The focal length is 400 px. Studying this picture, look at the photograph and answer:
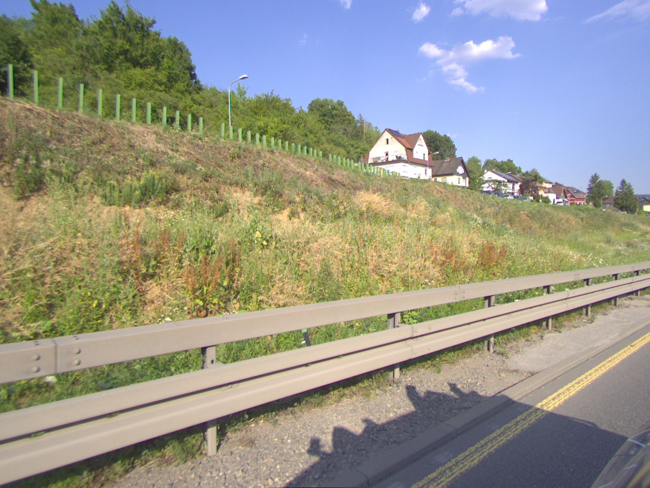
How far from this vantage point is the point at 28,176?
26.2 feet

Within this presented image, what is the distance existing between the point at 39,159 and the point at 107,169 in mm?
1387

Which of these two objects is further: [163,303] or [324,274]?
[324,274]

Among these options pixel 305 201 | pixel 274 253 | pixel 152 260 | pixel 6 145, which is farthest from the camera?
pixel 305 201

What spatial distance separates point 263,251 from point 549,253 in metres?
12.6

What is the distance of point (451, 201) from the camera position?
26.0 meters

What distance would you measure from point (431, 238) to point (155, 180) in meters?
7.18

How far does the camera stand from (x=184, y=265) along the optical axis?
5.67 m

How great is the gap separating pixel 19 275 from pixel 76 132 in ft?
22.9

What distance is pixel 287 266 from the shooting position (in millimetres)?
7337

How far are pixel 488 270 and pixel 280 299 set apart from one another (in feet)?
23.0

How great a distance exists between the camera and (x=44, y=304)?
4.67m

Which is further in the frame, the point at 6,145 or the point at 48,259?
the point at 6,145

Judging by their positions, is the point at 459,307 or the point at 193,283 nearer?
the point at 193,283

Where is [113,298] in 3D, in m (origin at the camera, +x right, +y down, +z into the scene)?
(-2.69, 0.67, 5.10)

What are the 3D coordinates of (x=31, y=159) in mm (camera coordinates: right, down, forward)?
(-6033, -1665, 8153)

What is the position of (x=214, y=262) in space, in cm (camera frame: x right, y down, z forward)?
(-157, 25, 568)

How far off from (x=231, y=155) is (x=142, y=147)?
3.67 m

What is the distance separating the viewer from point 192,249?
6317 mm

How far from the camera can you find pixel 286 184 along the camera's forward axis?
13821 millimetres

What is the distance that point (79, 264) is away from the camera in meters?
5.25

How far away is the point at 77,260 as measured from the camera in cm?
497

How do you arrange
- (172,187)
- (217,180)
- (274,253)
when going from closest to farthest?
(274,253)
(172,187)
(217,180)
